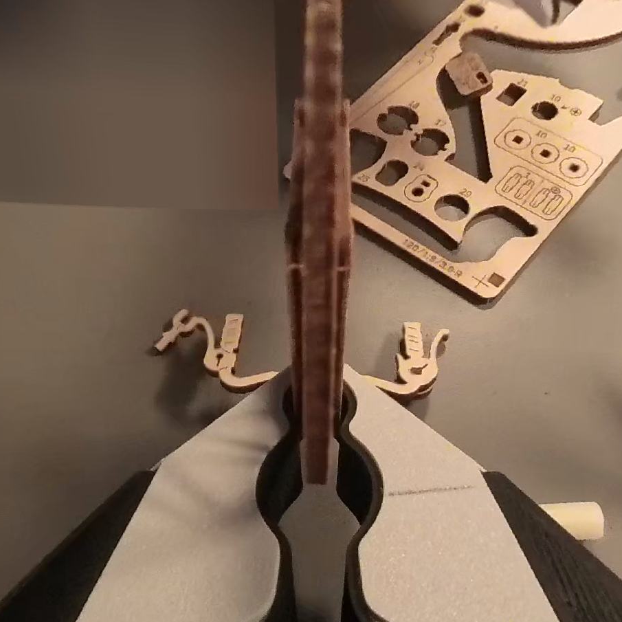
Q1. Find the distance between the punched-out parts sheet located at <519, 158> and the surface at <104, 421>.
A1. The direct distance between the punched-out parts sheet located at <519, 158> and the surface at <104, 421> works out to 16.6 cm.

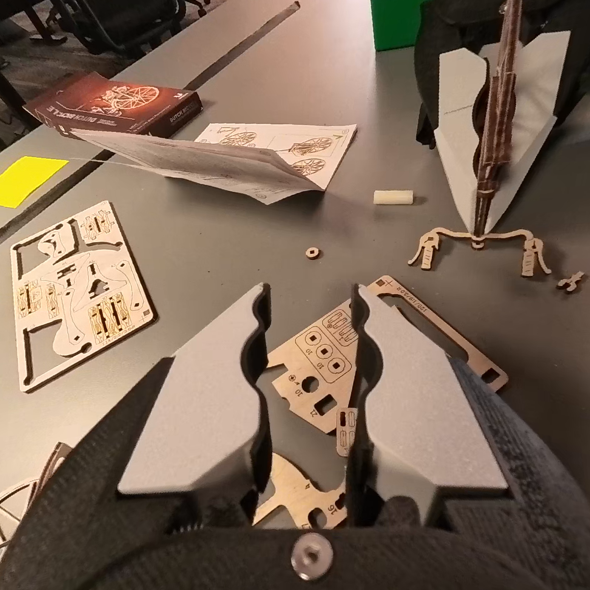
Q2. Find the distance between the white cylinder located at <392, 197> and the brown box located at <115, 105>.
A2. The direct distance between the white cylinder located at <392, 197> and the brown box located at <115, 105> works out to 35.1 cm.

